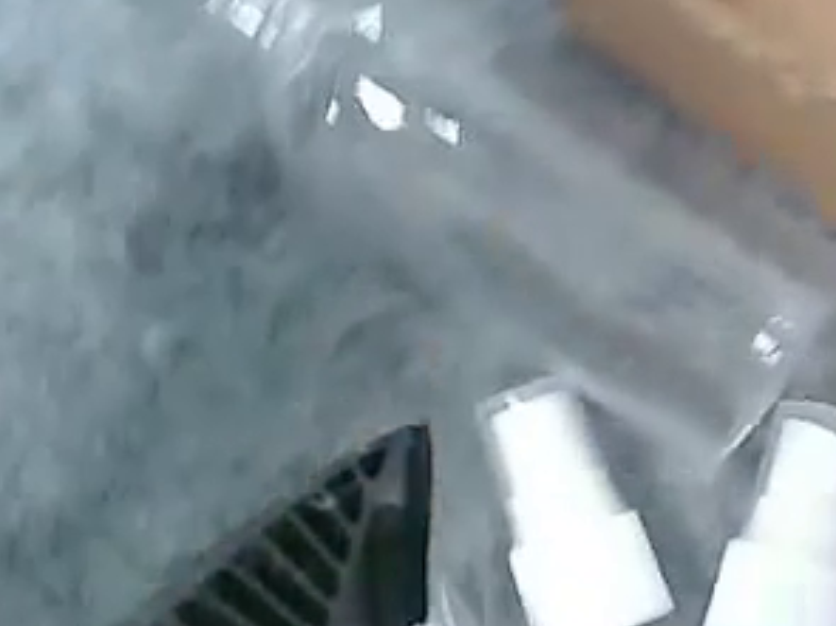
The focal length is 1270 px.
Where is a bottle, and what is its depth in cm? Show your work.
Location: (403, 131)
Edge pixels: (423, 286), (556, 117)
Size in the image = sqrt((556 - 423)**2 + (286 - 117)**2) = 215 px
Physical size ~ 4.1 cm
Depth = focal length * physical size / size in the image = 1270 * 4.1 / 215 = 24.2 cm
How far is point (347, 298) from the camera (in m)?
0.228
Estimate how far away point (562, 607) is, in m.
0.204
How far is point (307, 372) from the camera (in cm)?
22.4
